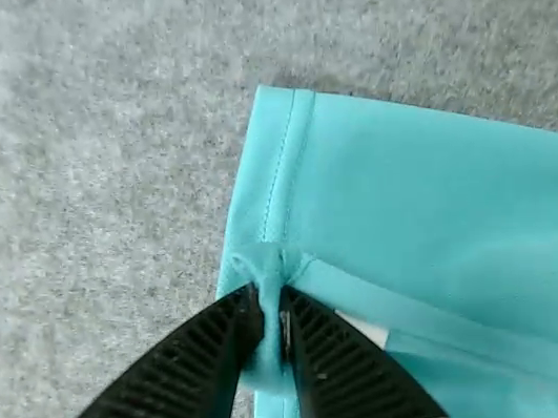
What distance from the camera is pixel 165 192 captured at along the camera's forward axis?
0.171 meters

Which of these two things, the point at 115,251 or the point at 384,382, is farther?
the point at 115,251

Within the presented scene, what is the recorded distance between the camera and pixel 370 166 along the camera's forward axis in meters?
0.164

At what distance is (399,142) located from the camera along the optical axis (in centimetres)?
16.4

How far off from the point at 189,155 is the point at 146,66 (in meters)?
0.034

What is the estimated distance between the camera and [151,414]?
8.3 cm

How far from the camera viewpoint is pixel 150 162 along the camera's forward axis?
16.9cm

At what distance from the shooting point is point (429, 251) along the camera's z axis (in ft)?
0.535

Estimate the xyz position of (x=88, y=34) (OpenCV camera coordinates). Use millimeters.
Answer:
(-65, -59, 166)

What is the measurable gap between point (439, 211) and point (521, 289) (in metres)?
0.037

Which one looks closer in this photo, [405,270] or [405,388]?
[405,388]

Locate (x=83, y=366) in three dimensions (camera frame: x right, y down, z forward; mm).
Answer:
(-76, 61, 187)

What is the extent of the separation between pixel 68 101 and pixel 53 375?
106mm

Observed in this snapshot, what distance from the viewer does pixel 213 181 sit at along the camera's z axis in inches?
6.69

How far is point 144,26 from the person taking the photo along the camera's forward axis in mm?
167

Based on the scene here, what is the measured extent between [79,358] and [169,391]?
11.6 centimetres

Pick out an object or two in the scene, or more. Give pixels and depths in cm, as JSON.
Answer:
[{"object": "teal shirt", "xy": [435, 215], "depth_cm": 16.4}]
